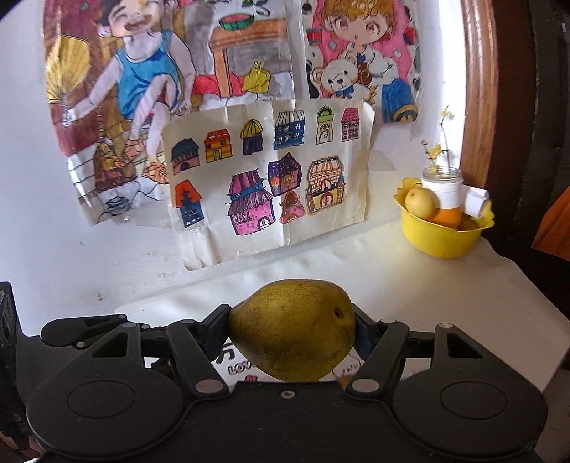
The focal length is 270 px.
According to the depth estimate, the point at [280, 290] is 121 millimetres from the camera.
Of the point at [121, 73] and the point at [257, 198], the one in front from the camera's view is the point at [121, 73].
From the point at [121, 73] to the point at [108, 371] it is 378 millimetres.
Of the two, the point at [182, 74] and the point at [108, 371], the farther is the point at [182, 74].
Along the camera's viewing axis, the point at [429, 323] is 360 millimetres out.
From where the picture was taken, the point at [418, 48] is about 376 millimetres away.
